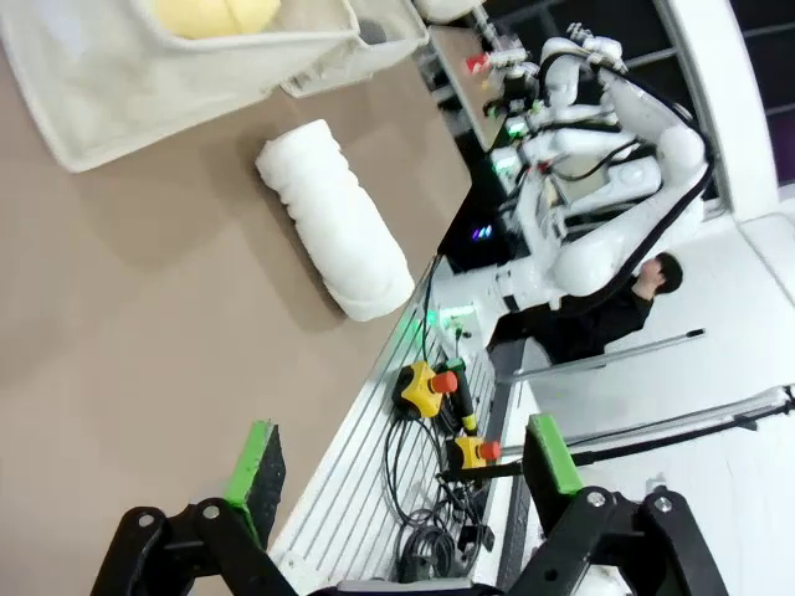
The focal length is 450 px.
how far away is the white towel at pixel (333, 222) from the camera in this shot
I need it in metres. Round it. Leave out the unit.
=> 0.42
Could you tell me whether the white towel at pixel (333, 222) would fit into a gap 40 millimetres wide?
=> Nope.
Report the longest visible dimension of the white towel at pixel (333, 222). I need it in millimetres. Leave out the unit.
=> 204
